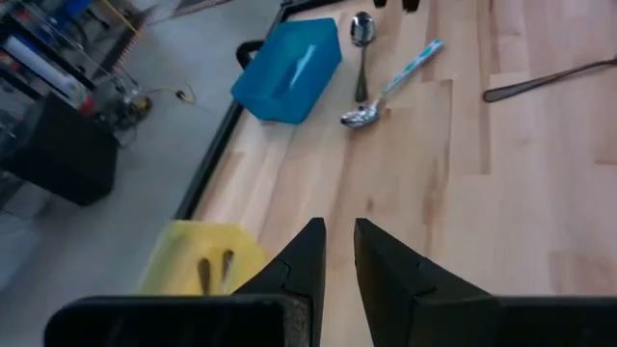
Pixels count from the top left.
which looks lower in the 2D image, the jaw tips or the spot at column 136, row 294 The spot at column 136, row 294.
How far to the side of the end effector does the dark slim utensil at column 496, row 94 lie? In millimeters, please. Right 218 mm.
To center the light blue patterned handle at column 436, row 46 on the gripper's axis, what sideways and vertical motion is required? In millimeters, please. Right 172 mm / up 79 mm.
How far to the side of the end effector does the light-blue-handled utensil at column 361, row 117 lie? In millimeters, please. Right 58 mm.
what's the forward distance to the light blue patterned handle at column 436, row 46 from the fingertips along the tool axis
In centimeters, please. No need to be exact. 40 cm.
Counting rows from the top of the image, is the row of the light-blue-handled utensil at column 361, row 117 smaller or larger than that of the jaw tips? Smaller.
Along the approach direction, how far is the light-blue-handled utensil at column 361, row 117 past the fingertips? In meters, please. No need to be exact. 0.34 m.
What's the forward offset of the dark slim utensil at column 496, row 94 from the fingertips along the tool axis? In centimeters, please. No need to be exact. 30 cm.
